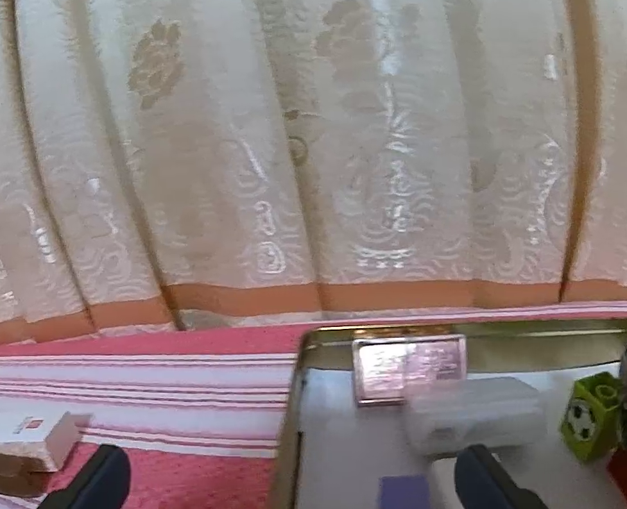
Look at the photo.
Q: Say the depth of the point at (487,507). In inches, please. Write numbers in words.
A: three inches
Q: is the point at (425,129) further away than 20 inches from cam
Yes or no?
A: no
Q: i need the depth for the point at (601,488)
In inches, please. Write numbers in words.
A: six inches
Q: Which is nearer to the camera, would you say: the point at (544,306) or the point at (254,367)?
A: the point at (254,367)
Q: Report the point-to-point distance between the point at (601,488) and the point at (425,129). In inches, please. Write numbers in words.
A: twelve inches
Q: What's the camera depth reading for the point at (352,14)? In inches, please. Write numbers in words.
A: eleven inches
